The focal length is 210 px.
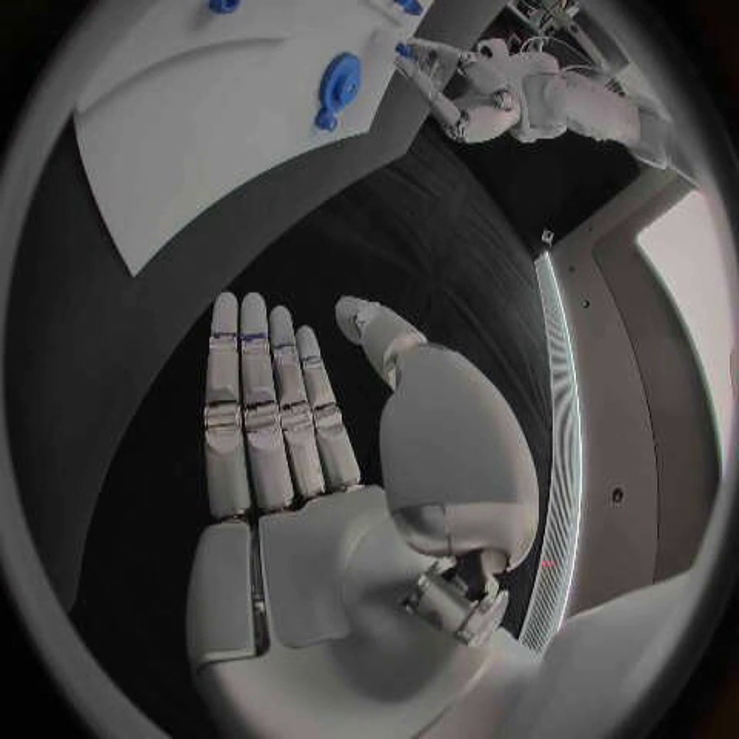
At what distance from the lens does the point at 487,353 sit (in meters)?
0.98

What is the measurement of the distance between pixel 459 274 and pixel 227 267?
3.733 feet

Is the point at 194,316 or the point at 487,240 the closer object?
the point at 194,316

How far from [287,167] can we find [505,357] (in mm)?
1295

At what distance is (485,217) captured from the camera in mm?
1568

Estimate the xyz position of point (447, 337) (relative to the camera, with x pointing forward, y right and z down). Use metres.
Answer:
(0.857, 0.369, -0.107)

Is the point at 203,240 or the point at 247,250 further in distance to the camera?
the point at 247,250

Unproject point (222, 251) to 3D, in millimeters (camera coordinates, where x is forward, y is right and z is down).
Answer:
(189, -162, -107)

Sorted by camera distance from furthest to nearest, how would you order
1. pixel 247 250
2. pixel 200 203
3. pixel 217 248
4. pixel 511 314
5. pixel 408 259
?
1. pixel 511 314
2. pixel 408 259
3. pixel 247 250
4. pixel 217 248
5. pixel 200 203

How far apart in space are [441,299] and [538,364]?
3.765ft

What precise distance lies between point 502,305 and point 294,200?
1439 millimetres

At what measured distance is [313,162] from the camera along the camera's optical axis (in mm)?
230

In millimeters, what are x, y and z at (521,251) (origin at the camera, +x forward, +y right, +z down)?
(1884, 1885, -1116)

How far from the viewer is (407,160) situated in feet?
3.89

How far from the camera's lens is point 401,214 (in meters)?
0.95

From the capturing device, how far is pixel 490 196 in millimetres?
1869

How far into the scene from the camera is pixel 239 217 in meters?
0.18

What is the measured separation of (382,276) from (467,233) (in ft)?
3.14

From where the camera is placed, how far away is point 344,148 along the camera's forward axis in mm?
268

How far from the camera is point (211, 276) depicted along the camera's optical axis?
196 mm

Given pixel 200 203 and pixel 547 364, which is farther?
pixel 547 364

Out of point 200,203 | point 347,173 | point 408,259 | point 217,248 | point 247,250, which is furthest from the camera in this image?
point 408,259

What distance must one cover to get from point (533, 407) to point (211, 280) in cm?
165.6
